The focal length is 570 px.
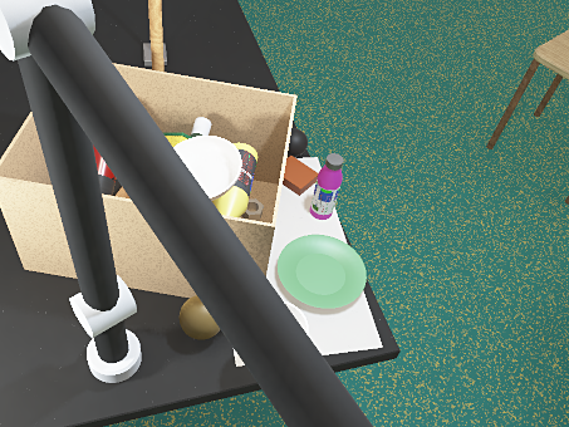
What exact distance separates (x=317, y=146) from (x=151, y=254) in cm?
150.0

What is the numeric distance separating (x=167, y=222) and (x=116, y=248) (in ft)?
1.716

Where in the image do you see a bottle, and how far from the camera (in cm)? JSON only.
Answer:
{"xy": [327, 187], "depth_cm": 103.1}

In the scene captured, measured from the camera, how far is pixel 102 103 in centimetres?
39.0

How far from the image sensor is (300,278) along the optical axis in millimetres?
997

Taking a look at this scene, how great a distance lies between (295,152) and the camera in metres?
1.174

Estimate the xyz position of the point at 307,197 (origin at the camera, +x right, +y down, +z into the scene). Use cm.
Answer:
(4.5, -3.1, 113.2)

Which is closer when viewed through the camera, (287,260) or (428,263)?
(287,260)

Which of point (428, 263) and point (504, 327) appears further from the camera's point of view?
point (428, 263)

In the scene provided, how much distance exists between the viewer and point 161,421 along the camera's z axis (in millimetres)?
1493

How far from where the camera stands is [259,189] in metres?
1.127

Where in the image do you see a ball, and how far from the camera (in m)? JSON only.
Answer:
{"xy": [197, 320], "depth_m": 0.851}

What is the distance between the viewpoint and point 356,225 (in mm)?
2039

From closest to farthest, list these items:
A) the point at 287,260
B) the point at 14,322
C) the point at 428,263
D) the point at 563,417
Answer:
the point at 14,322, the point at 287,260, the point at 563,417, the point at 428,263

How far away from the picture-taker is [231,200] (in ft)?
3.026

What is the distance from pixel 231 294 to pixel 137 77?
0.721m

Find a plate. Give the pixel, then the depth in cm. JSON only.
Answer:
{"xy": [322, 271], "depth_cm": 101.2}

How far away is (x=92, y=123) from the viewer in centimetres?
39.2

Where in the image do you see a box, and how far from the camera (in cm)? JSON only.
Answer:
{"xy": [298, 176], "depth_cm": 113.8}

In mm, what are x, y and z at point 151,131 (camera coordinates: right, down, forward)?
(-92, -57, 394)

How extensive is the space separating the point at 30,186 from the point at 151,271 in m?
0.225
